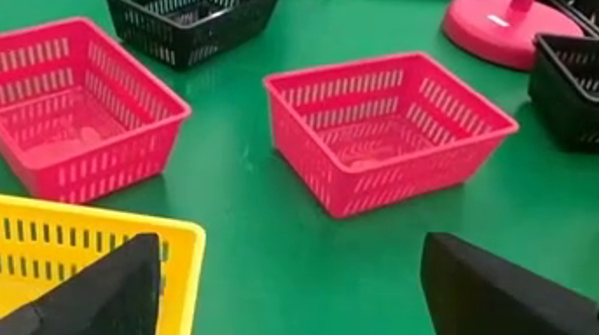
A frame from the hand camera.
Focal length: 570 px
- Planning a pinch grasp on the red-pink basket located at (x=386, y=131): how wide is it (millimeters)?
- 159 millimeters.
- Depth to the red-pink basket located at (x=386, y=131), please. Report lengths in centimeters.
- 46.3 centimeters.
